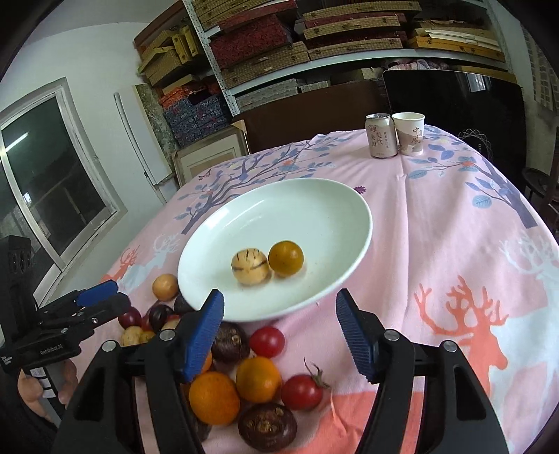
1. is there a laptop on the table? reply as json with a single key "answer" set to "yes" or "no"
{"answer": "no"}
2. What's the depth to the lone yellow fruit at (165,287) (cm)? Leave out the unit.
27.1
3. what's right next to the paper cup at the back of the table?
a drink can
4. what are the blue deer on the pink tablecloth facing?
the deer aren't blue, they're reddish-orange and white
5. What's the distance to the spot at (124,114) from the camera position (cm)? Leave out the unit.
102.8
